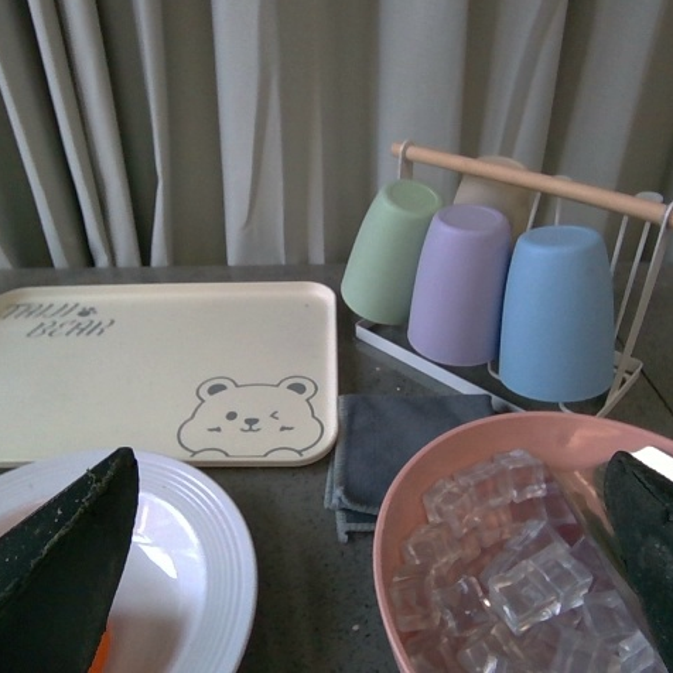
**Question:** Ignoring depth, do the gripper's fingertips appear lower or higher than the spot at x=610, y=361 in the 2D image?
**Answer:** lower

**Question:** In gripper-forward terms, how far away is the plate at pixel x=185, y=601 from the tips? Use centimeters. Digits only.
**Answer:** 12.2

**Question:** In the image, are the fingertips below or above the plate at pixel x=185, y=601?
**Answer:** above

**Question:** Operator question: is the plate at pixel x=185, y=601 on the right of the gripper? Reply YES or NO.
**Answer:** NO

